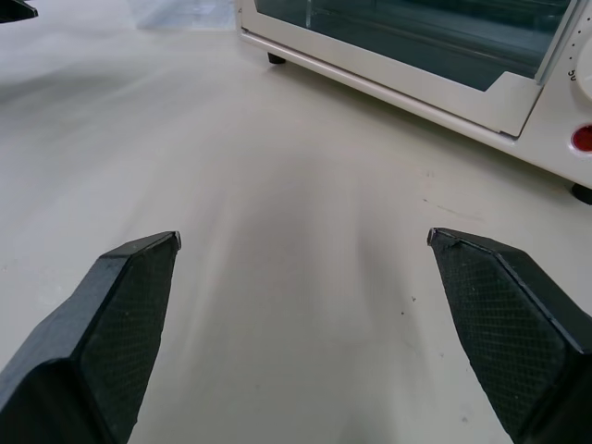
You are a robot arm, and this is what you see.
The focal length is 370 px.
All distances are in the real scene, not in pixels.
distance from point (x=482, y=346) to point (x=396, y=67)? A rough figure will do. -> around 202 mm
Which is the more distant of point (x=237, y=330) and point (x=574, y=172)? -> point (x=574, y=172)
Report the depth value at point (x=425, y=195). A rough figure will do. -> around 203 mm
Does point (x=482, y=346) appear closer to the camera than point (x=408, y=328) in this picture? Return a boolean. -> true
I need the actual distance from point (x=574, y=172) to point (x=237, y=330), not the on-screen one. A rough figure will do. -> around 183 mm
Point (x=425, y=195) from point (x=244, y=191), distance? A rough figure will do. -> around 102 mm
I want to know how far point (x=244, y=191) is from the camera. A rough figure will do. -> around 207 mm
